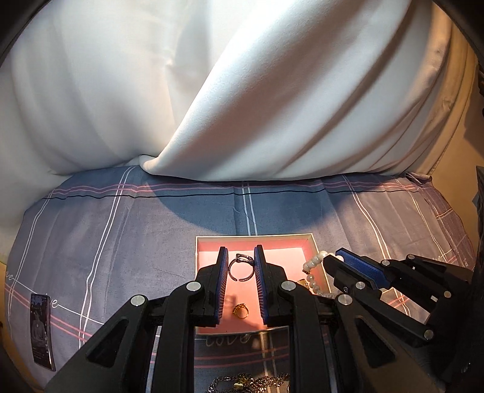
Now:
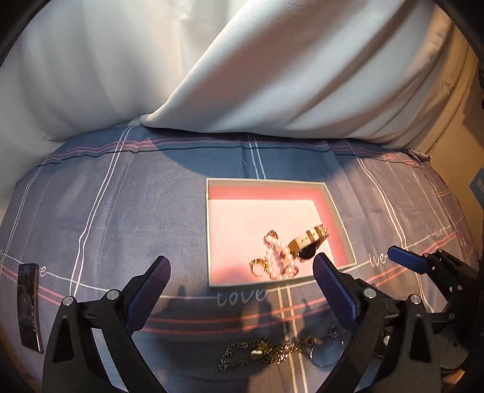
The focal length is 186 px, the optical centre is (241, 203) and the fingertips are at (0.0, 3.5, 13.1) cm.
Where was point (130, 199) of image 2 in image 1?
[131, 246]
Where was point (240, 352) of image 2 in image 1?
[224, 384]
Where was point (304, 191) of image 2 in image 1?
[292, 241]
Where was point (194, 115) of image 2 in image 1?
[189, 166]
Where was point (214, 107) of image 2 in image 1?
[207, 159]
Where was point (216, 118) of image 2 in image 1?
[209, 169]
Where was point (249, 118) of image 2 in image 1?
[240, 170]
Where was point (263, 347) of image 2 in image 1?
[244, 381]
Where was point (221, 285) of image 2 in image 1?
[206, 333]
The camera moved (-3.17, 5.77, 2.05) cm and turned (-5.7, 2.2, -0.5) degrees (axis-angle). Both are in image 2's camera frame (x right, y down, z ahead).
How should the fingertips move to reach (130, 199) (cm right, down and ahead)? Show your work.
Same point in image 1: (131, 246)
Lens distortion: too large to triangulate
Estimated depth ≈ 28.2 cm
Right of the camera ≈ -19.2 cm
Down from the camera ≈ -0.8 cm
Offset = (right, down, depth) - fingertips = (-19.2, -0.8, 28.2) - (0.0, 3.5, 13.1) = (-19.2, -4.3, 15.1) cm
Between the fingers? no
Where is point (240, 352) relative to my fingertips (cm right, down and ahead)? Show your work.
Same point in image 1: (224, 384)
Lens distortion: too large to triangulate
Estimated depth ≈ 17.0 cm
Right of the camera ≈ -0.1 cm
Down from the camera ≈ 17.9 cm
Offset = (right, down, depth) - fingertips = (-0.1, 17.9, 17.0) - (0.0, 3.5, 13.1) = (-0.1, 14.4, 3.9) cm
Between the fingers? no
